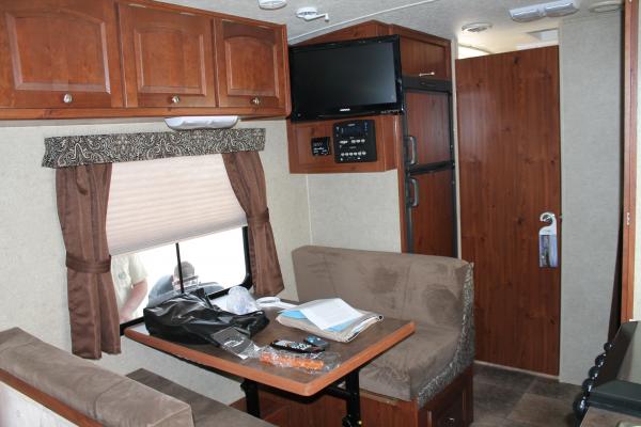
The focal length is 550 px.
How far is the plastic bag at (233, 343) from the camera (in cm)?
234.2
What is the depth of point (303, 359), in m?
2.176
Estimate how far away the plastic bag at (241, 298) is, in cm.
284.8
